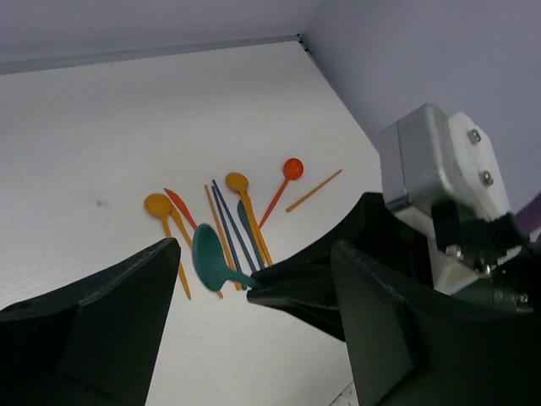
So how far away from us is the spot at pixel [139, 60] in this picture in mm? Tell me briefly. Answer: The spot at pixel [139, 60] sits 629 mm from the camera.
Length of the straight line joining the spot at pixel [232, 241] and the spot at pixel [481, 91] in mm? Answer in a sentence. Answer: The distance from the spot at pixel [232, 241] to the spot at pixel [481, 91] is 566 mm.
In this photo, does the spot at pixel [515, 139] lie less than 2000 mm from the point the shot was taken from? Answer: yes
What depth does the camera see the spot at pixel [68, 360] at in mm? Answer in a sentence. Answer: The spot at pixel [68, 360] appears at a camera distance of 69 mm.
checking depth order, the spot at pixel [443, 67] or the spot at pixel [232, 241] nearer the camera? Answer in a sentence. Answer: Depth-wise, of the spot at pixel [443, 67] and the spot at pixel [232, 241], the nearer is the spot at pixel [232, 241].
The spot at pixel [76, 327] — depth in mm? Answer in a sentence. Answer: Seen from the camera, the spot at pixel [76, 327] lies at a depth of 71 mm.
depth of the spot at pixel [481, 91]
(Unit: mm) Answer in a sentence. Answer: The spot at pixel [481, 91] is at a depth of 644 mm.
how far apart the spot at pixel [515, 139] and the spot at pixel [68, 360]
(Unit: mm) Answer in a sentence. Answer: The estimated distance from the spot at pixel [68, 360] to the spot at pixel [515, 139] is 783 mm.
